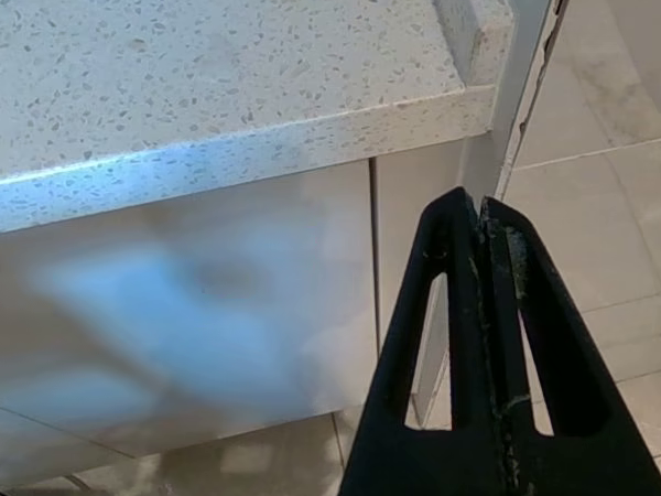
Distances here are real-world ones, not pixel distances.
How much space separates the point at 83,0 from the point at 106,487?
2.676ft

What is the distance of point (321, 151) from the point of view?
12.10 inches

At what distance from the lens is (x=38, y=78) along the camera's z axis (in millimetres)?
310

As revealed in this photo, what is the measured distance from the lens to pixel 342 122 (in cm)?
29.4

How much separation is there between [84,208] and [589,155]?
0.229 m

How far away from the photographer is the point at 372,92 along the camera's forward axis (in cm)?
29.5

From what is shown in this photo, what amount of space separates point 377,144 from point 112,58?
0.116m

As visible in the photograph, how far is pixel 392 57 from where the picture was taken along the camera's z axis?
0.300 metres

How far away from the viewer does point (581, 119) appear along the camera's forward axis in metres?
0.296

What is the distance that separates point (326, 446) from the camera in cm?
98.7

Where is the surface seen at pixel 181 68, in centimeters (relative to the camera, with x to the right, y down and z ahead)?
(-6.1, -7.5, 30.6)

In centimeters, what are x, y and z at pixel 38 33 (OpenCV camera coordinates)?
(-12.3, -9.2, 31.9)

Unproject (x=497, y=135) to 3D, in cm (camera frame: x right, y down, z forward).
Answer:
(7.5, -5.0, 31.1)

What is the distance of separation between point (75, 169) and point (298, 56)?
100 millimetres

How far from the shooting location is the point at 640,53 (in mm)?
258

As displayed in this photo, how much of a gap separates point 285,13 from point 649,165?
7.81 inches

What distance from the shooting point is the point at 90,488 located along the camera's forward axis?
3.257 feet
